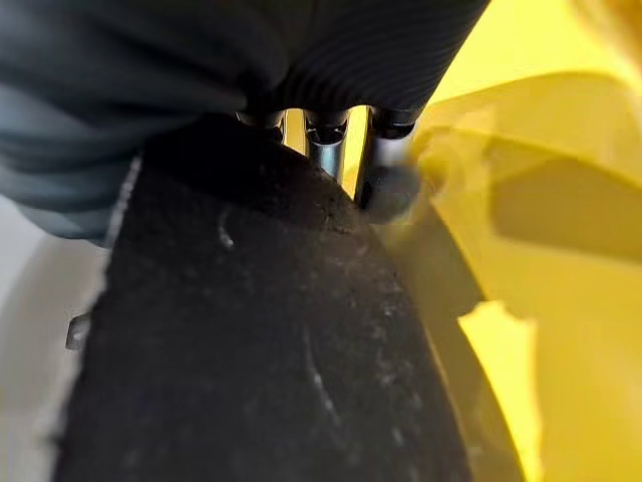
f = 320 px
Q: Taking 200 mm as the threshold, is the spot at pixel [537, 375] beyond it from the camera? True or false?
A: False
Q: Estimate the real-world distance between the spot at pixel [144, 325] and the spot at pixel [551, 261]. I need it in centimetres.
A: 14.6 cm
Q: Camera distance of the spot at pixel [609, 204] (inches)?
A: 5.0 in
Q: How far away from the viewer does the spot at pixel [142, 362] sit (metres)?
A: 0.037 m
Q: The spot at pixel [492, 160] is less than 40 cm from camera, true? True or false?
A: True
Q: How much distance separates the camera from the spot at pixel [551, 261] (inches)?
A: 5.0 in
